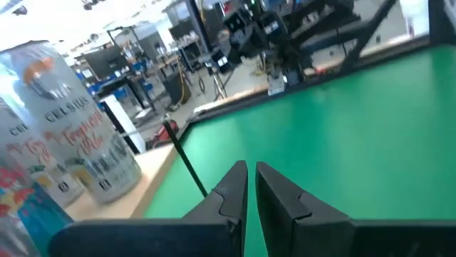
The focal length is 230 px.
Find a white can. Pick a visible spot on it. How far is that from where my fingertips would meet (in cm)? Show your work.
Where the fingertips would meet: at (251, 171), depth ≈ 11.0 cm
White can: at (46, 96), depth ≈ 19.2 cm
Ahead = object depth - fingertip depth = 19.2 - 11.0 = 8.2 cm
Right of the fingertips ≈ -16.5 cm
Down from the fingertips ≈ -4.8 cm
Straight-line distance = √(ahead² + right² + down²) = √(8.2² + (-16.5)² + (-4.8)²) = 19.0 cm
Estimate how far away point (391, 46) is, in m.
0.620
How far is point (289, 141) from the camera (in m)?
0.461
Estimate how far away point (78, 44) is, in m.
4.233
